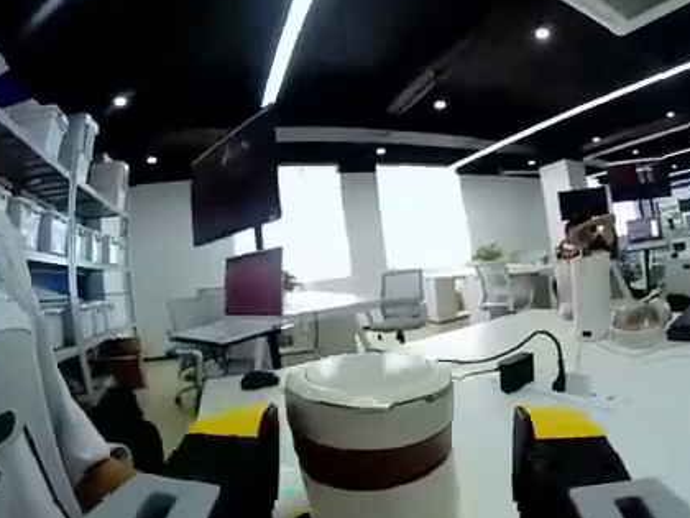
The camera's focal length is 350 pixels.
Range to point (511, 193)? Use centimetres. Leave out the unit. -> 592.7
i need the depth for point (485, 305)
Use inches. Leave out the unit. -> 140.5
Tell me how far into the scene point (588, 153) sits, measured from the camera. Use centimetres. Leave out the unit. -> 500.9
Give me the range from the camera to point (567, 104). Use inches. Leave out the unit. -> 141.4
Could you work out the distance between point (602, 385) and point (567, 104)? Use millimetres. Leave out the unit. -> 4633
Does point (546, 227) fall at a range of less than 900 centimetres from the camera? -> Yep
